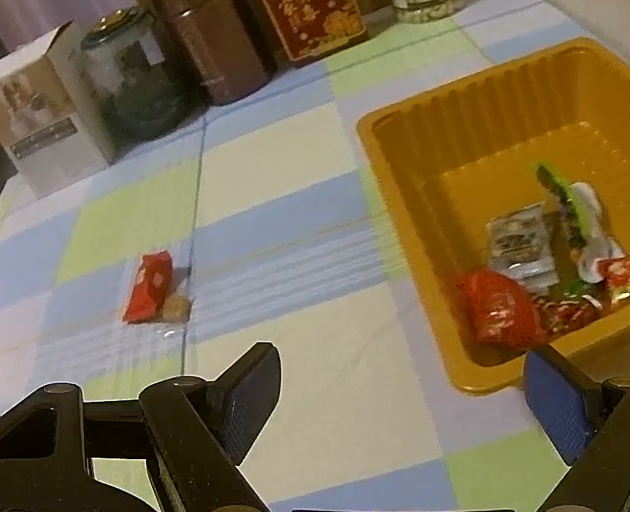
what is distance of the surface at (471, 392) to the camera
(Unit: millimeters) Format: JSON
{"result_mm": 250}
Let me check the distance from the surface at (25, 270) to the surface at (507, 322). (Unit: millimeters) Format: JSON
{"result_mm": 569}
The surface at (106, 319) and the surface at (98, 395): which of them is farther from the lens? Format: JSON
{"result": "surface at (106, 319)"}
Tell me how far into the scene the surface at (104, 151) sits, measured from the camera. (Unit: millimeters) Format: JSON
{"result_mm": 719}
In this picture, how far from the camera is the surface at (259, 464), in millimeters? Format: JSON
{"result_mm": 339}
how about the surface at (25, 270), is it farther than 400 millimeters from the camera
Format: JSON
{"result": true}
